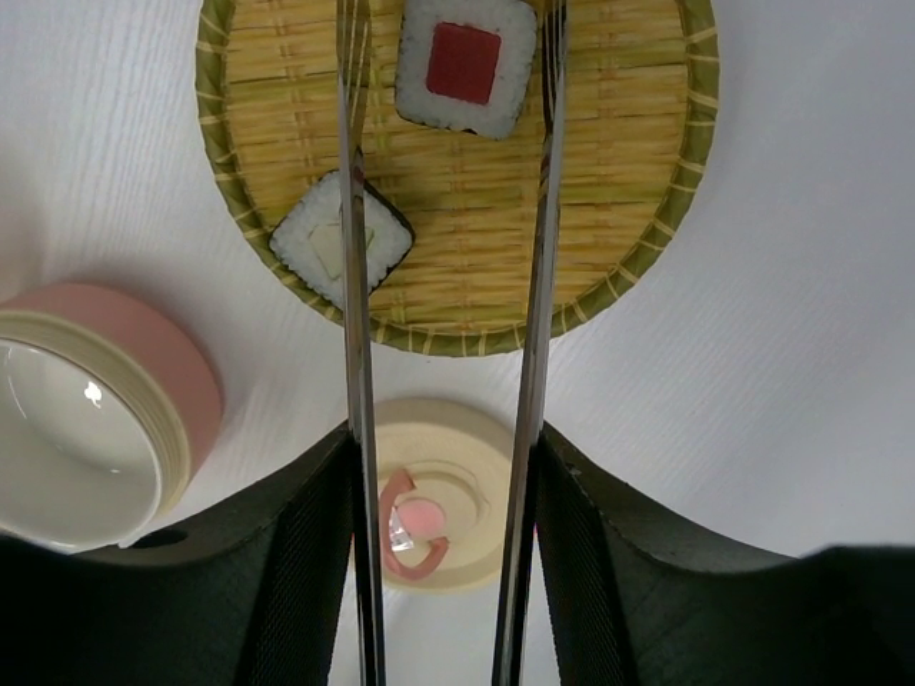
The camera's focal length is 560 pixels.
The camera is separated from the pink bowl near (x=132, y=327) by 0.237 m.
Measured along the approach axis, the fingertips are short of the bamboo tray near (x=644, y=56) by 0.112 m.
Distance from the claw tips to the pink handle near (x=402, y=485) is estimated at 0.136 m.
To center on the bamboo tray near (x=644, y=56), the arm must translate right.
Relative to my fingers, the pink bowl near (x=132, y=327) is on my left.
